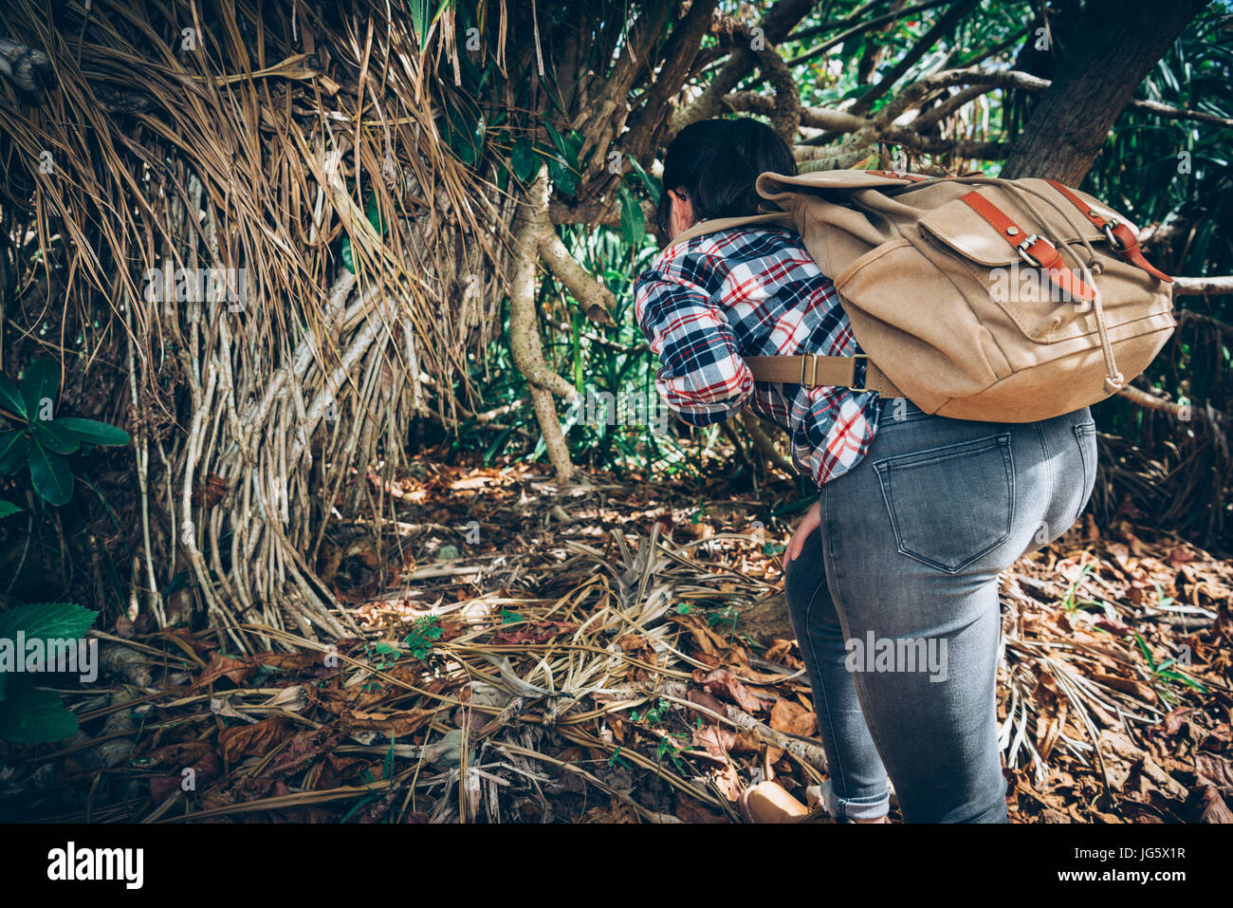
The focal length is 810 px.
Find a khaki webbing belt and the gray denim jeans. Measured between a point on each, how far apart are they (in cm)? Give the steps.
Khaki webbing belt: at (821, 373), depth ~ 91.2 cm
Gray denim jeans: at (925, 602), depth ~ 87.7 cm
Gap in the image plane ~ 27.1 cm
Depth gap = 91.2 - 87.7 = 3.5 cm
Straight-line distance = sqrt(gap in the image plane**2 + depth gap**2) = sqrt(27.1**2 + 3.5**2) = 27.3 cm
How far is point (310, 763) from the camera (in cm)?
126.7
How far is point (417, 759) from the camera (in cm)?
127.6
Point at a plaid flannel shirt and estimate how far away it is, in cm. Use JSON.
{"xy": [752, 321], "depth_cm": 94.9}
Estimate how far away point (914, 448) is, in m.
0.875
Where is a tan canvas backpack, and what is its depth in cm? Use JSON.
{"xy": [969, 288], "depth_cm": 82.8}
